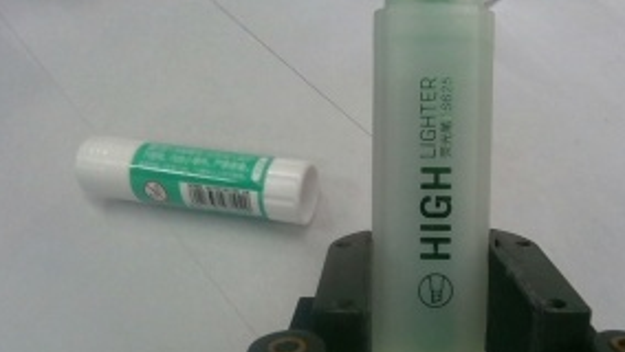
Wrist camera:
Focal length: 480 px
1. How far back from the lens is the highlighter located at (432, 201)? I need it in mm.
80mm.
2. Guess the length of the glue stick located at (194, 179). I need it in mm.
Somewhere around 97mm.
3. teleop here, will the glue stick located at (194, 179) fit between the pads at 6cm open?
Yes.
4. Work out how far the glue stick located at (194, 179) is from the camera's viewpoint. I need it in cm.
Its depth is about 18.2cm.
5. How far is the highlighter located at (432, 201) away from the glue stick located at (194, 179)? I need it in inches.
5.2in
